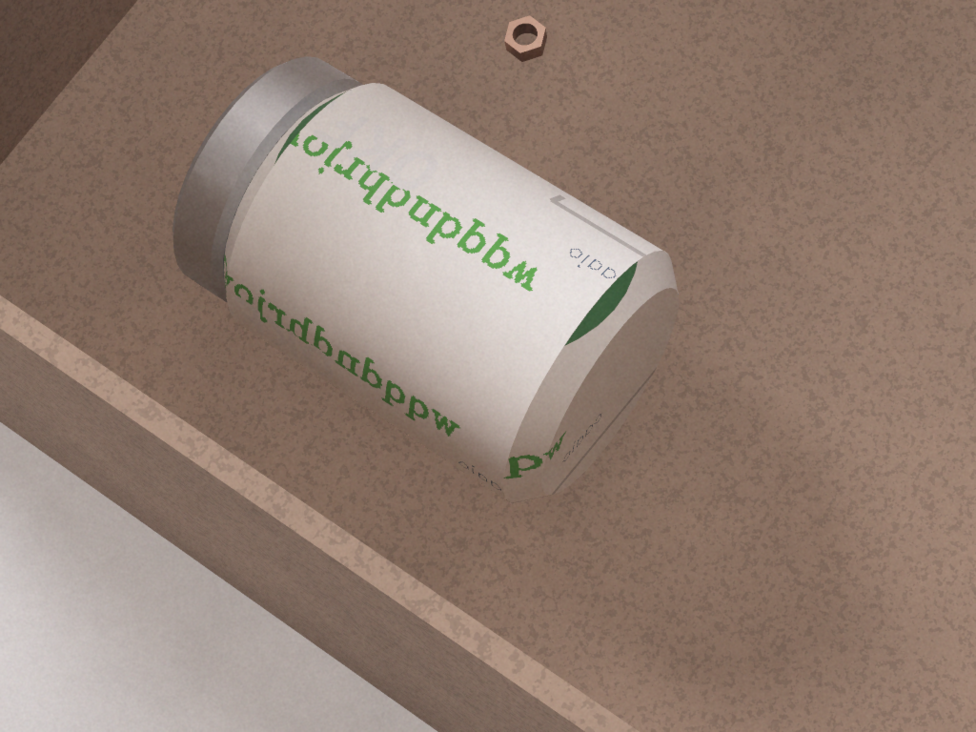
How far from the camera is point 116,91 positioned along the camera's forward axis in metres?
0.531

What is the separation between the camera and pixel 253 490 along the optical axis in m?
0.310

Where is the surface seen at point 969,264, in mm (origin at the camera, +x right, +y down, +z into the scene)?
(116, -24, 488)

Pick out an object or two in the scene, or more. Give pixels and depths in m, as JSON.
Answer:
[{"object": "jar", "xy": [425, 275], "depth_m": 0.432}]

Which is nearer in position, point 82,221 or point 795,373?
point 795,373

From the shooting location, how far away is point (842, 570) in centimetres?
46.5

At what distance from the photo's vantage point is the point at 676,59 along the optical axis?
51.6 centimetres

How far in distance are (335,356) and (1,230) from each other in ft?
0.399

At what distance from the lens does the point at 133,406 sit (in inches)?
12.48

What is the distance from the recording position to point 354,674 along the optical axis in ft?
1.549

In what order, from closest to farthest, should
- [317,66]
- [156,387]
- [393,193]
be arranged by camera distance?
1. [393,193]
2. [317,66]
3. [156,387]

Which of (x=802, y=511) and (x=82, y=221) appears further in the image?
(x=82, y=221)

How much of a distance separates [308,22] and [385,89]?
0.250 ft

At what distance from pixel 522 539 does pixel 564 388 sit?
0.208ft

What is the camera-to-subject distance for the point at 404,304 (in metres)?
0.433

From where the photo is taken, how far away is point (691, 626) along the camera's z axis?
0.464m

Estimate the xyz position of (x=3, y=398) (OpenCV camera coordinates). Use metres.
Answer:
(-0.105, 0.007, 0.439)

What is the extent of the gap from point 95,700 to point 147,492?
88 mm
